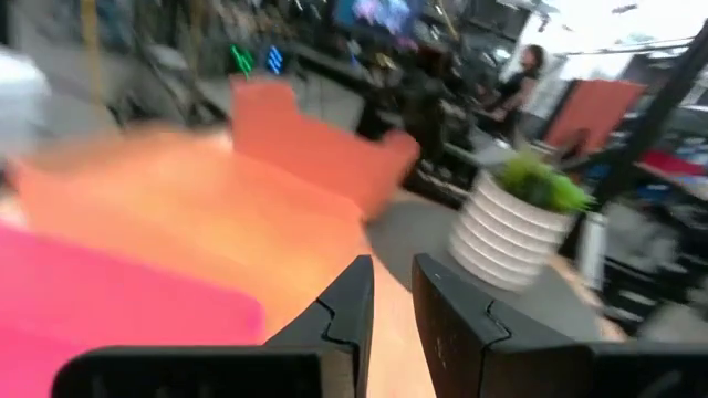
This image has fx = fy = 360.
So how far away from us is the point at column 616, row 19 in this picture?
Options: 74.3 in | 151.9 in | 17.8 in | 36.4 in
151.9 in
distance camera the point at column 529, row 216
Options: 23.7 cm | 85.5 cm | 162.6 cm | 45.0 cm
45.0 cm
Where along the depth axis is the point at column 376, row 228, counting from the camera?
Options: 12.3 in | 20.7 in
20.7 in
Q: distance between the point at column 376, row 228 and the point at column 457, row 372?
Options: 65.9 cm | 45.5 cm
45.5 cm
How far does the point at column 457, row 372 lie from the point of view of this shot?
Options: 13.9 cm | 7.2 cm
7.2 cm
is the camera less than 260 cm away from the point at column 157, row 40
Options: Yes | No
No
